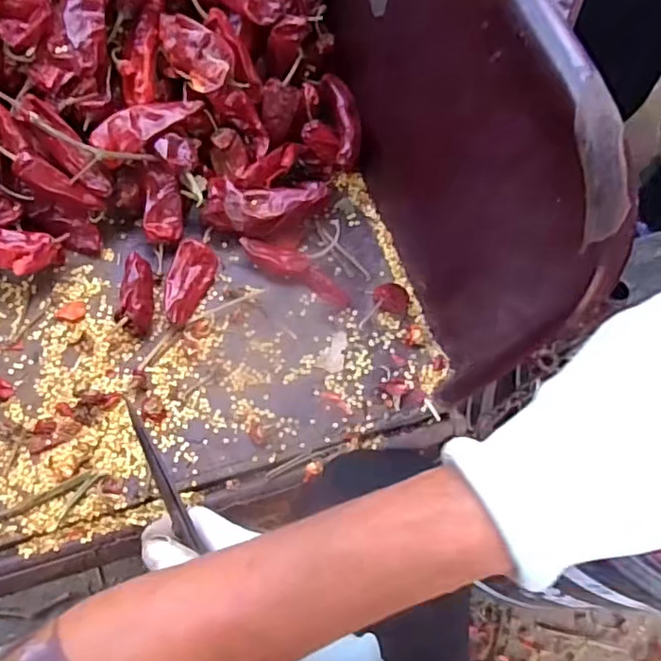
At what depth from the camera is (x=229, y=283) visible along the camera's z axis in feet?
1.518

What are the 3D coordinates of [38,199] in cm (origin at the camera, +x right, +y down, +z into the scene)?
(-22.1, -9.9, 43.0)

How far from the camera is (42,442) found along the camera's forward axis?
384 mm

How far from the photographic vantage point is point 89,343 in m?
0.420

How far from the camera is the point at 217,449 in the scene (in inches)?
16.26

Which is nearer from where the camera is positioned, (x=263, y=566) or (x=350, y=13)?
(x=263, y=566)

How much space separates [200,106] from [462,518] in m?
0.369

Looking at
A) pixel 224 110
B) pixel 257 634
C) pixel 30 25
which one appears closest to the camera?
pixel 257 634

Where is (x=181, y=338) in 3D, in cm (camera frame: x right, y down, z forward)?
(-11.3, 0.6, 43.7)

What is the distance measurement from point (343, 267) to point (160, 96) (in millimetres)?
190

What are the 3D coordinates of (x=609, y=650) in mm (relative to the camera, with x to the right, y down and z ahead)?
(316, 378, 759)

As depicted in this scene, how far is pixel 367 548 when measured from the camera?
0.203 m

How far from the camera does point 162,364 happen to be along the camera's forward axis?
1.403 feet

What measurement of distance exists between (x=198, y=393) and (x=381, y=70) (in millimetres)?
266

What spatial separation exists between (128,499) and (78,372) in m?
0.099

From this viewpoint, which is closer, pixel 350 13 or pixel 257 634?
pixel 257 634

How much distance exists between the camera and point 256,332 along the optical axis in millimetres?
455

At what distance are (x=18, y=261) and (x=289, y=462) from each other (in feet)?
0.790

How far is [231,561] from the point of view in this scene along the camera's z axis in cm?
21.4

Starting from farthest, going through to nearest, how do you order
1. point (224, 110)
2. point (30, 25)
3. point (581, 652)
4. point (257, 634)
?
point (581, 652) > point (224, 110) > point (30, 25) > point (257, 634)

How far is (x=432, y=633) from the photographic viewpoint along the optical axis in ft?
1.321

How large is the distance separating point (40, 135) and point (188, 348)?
186 millimetres

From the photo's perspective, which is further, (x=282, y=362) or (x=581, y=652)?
(x=581, y=652)
